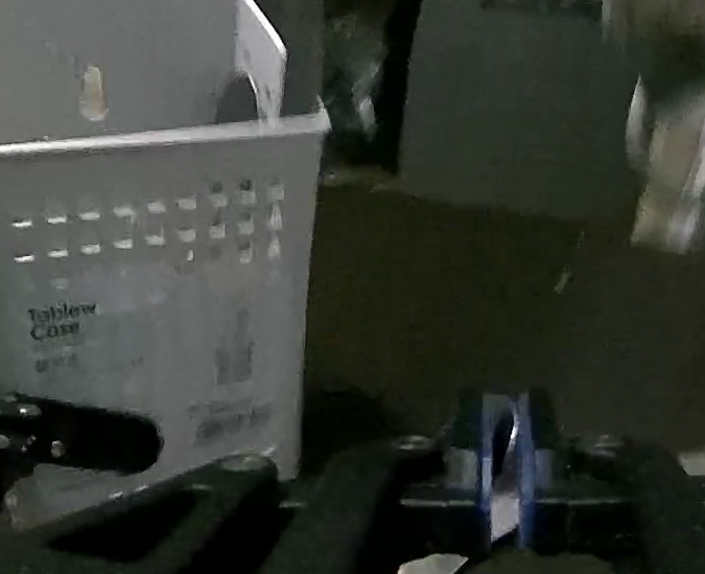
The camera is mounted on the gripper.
What depth would a depth sensor at the camera report for point (324, 190)? A rough figure will do.

62 cm

What depth would a depth sensor at the camera report for point (117, 199)? A rough figure will do.

21 cm

What depth would a depth sensor at the camera report for point (365, 63)? A rough figure will do.

186 cm

What depth would a depth sensor at the camera report for point (26, 324)? A rough figure will do.

20 cm

What depth would a depth sensor at the camera report for point (611, 92)? A rough figure will do.

114 cm

What depth would a depth sensor at the camera report for point (32, 364)? A rough figure will do.

21 cm

Between point (611, 92) and point (26, 324), how far is it? A rough figure will do.

110 cm

Compute the depth of point (623, 150) in camera coordinates. A rough figure will do.

117 cm

